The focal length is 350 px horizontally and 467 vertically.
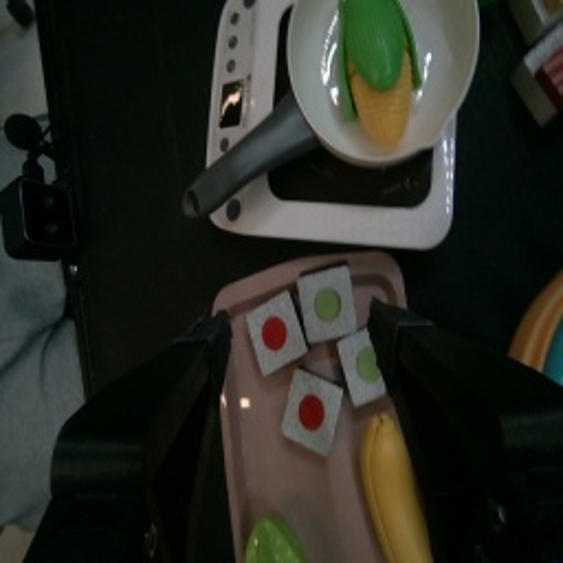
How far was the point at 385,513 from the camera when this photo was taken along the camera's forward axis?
0.230 metres

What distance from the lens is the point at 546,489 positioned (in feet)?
0.224

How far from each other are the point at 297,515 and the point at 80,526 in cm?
22.7

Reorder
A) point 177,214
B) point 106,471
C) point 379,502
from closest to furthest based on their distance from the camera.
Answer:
point 106,471 → point 379,502 → point 177,214

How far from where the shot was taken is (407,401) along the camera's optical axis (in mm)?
117

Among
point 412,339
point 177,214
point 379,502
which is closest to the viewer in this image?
point 412,339

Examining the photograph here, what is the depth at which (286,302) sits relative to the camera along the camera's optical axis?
256 mm

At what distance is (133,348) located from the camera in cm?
30.5

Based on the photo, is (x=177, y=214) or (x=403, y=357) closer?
(x=403, y=357)

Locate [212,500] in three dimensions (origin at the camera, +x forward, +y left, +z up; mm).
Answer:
(277, 55, -132)

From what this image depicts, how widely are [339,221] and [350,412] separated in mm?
111

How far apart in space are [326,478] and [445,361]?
0.648 ft

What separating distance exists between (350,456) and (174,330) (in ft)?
0.539

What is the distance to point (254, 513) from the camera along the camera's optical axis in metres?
0.270

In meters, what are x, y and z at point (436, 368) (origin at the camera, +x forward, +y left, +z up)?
(0.093, -0.042, -0.017)

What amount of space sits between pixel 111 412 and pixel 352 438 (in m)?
0.218

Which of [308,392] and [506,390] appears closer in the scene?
[506,390]

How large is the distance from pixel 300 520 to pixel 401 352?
19.1 centimetres

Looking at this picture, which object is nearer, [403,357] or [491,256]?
[403,357]

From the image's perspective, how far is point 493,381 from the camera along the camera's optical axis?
8.1 centimetres

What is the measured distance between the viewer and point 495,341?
0.247m

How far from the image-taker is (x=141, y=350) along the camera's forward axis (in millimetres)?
303

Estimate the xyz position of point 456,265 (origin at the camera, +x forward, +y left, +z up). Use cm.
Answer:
(25.9, -13.2, 1.0)
